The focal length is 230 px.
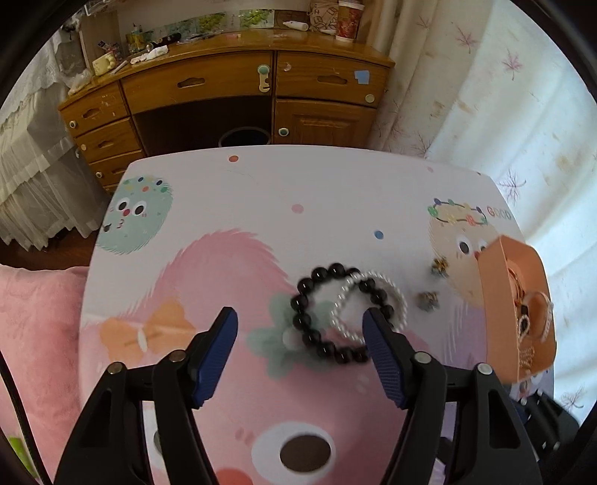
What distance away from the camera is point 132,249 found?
201 millimetres

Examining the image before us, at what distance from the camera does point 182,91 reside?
50.2 cm

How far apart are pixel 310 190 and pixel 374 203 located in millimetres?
76

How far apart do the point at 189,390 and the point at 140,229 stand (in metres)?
0.22

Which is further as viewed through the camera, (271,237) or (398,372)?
(271,237)

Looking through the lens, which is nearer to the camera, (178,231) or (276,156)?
(178,231)

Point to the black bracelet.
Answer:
[320,317]

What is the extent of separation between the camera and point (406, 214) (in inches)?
9.94

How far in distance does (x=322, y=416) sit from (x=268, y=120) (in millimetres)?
830

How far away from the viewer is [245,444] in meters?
0.13

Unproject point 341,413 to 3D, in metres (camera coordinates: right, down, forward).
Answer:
(0.037, 0.132, 0.152)

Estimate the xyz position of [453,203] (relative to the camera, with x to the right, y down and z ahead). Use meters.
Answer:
(0.228, -0.074, 0.275)

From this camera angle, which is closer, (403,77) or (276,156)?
(276,156)

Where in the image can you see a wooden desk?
(238, 86)

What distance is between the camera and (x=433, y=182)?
289mm

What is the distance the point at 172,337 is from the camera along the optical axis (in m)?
0.17

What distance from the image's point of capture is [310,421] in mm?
148

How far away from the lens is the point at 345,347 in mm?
176

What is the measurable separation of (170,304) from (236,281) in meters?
0.07
